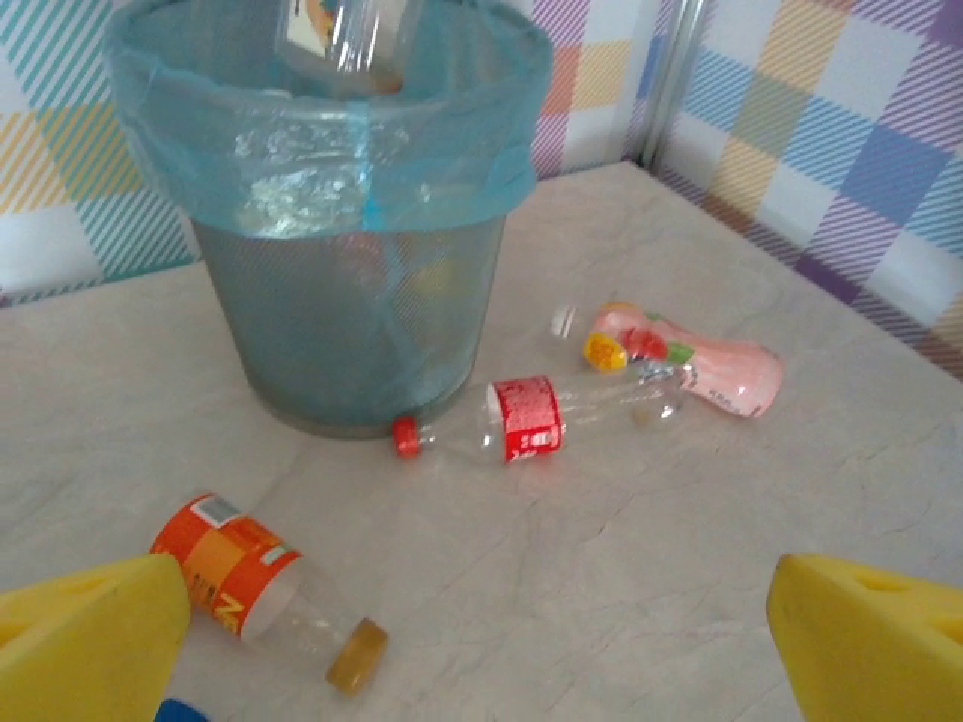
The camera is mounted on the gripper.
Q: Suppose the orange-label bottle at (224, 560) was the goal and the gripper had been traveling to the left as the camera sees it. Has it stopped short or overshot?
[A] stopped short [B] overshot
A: A
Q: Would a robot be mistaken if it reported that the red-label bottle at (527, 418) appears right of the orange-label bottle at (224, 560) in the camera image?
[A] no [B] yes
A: A
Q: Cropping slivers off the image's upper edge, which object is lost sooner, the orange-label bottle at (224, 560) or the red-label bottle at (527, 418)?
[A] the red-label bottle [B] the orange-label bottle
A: A
